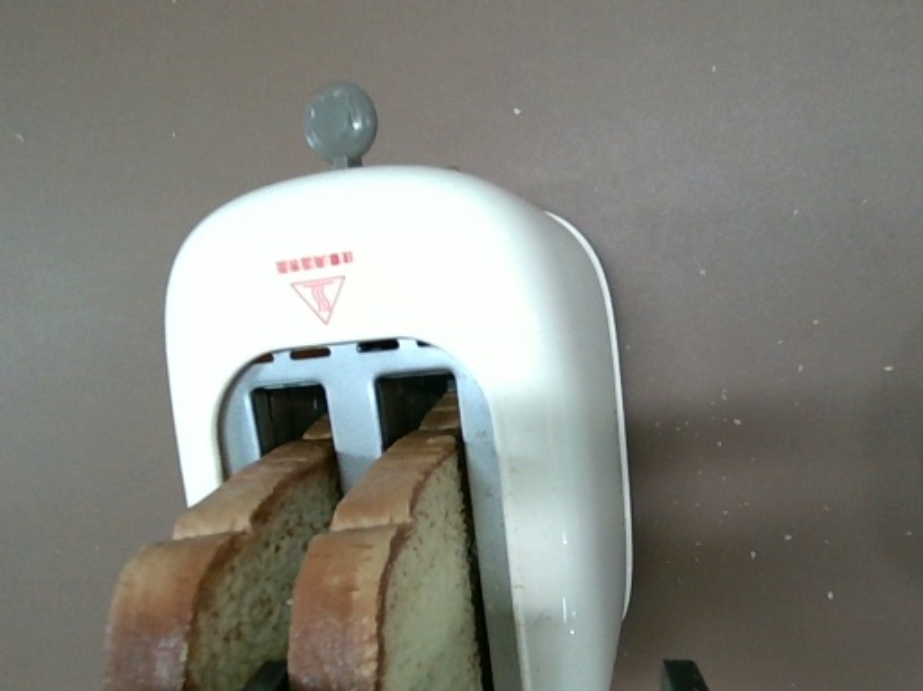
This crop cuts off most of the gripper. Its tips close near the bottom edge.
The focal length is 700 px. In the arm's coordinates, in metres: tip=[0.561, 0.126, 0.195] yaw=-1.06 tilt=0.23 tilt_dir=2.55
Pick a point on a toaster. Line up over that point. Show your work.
Toaster: at (537, 339)
Where the gripper would land: (518, 602)
Gap right in the image ≈ 0.005 m
Gap up in the image ≈ 0.076 m
Image right, in the arm's axes = (cos(yaw), sin(yaw)) = (cos(-1.06), sin(-1.06)) = (0.489, -0.872)
Image up, in the arm's axes = (-sin(yaw), cos(yaw)) = (0.872, 0.489)
Move = gap right * image right + gap up * image up = 0.005 * (0.489, -0.872) + 0.076 * (0.872, 0.489) = (0.069, 0.033) m
Target = tip + move = (0.561, 0.126) + (0.069, 0.033) = (0.630, 0.159) m
Distance to move = sqrt(0.069^2 + 0.033^2) = 0.076 m
Lined up already (within 0.02 m)? 0.076 >= 0.02, so no
